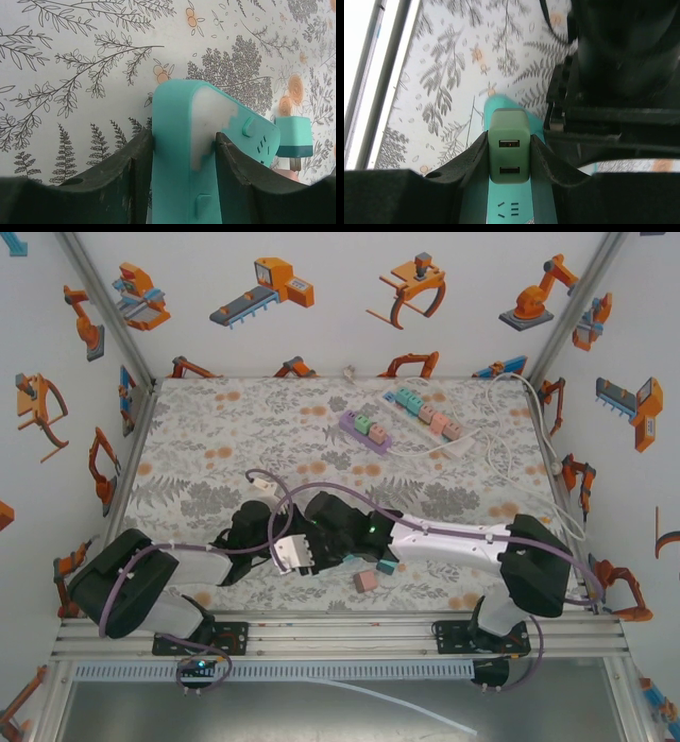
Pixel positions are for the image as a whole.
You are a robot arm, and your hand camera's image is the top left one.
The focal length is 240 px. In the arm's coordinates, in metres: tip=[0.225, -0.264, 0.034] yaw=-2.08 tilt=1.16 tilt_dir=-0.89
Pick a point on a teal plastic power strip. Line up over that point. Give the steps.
Teal plastic power strip: at (198, 111)
Spot straight below the gripper: (182, 136)
Gap right in the image ≈ -0.006 m (measured in the arm's xy plane; from this camera angle, the point appears right of the landing spot)
Gap up in the image ≈ 0.013 m
Image right, in the arm's axes = (cos(yaw), sin(yaw)) = (cos(-2.08), sin(-2.08)) = (-0.487, -0.873)
Image up, in the arm's axes = (-sin(yaw), cos(yaw)) = (0.873, -0.487)
Move = gap right · image right + gap up · image up = -0.006 · (-0.487, -0.873) + 0.013 · (0.873, -0.487) = (0.014, -0.001) m
Target = tip + move = (0.225, -0.264) + (0.014, -0.001) = (0.239, -0.265) m
Length of the move = √(0.014² + (-0.001)²) = 0.014 m
Lined up already (within 0.02 m)? 0.014 < 0.02, so yes
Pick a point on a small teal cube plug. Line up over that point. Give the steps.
Small teal cube plug: at (293, 142)
Spot straight below the gripper: (182, 136)
Gap right in the image ≈ 0.160 m
Gap up in the image ≈ -0.004 m
Image right, in the arm's axes = (cos(yaw), sin(yaw)) = (cos(-2.08), sin(-2.08)) = (-0.487, -0.873)
Image up, in the arm's axes = (-sin(yaw), cos(yaw)) = (0.873, -0.487)
Move = gap right · image right + gap up · image up = 0.160 · (-0.487, -0.873) + (-0.004) · (0.873, -0.487) = (-0.081, -0.138) m
Target = tip + move = (0.225, -0.264) + (-0.081, -0.138) = (0.144, -0.402) m
Length of the move = √((-0.081)² + (-0.138)²) = 0.160 m
Lined up already (within 0.02 m)? 0.160 ≥ 0.02, so no
